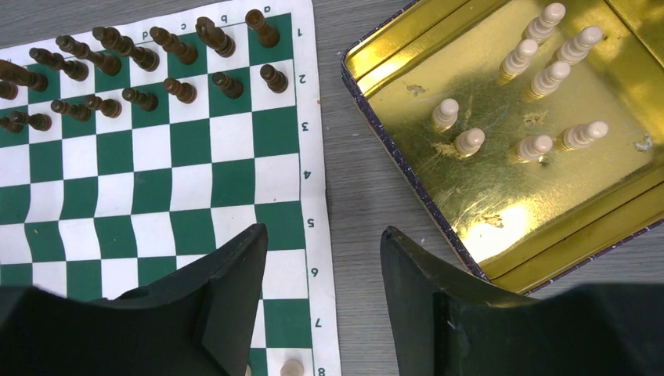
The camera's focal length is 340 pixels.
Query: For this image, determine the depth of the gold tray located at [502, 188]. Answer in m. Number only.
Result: 0.226
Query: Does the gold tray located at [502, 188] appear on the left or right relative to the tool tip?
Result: right
